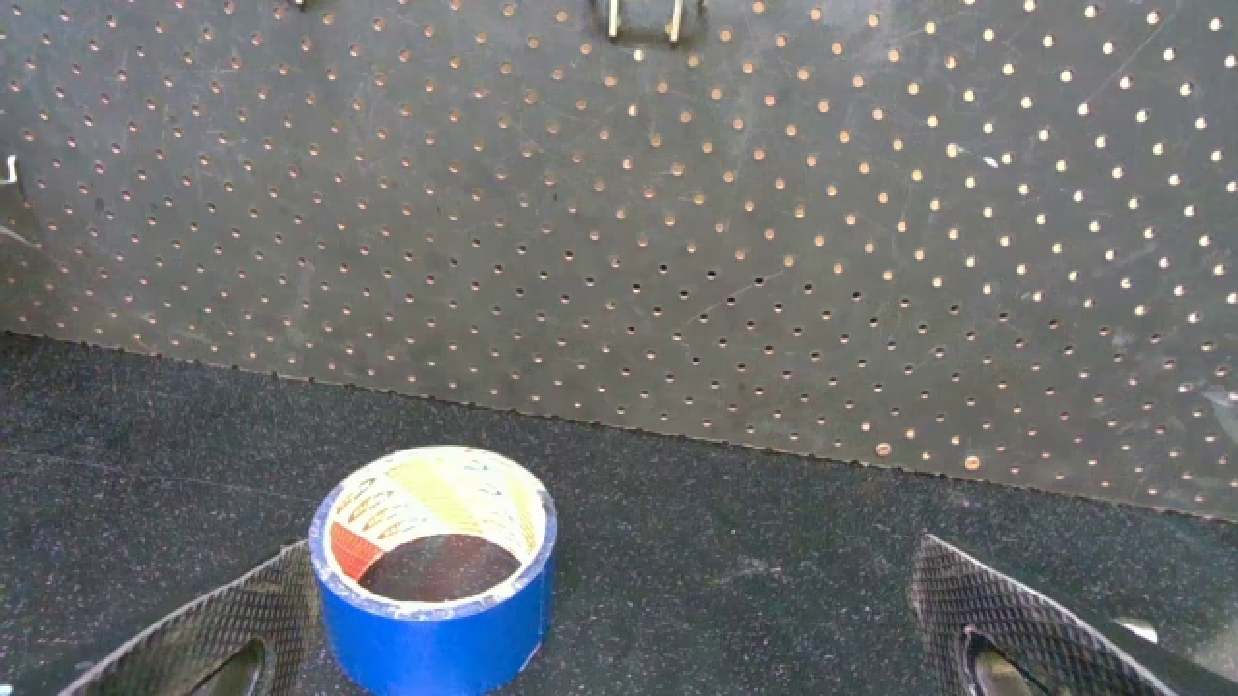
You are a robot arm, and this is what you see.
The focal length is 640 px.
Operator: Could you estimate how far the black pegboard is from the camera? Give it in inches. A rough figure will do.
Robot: 12 inches
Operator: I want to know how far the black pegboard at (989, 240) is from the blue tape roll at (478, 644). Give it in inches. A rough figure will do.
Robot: 12 inches
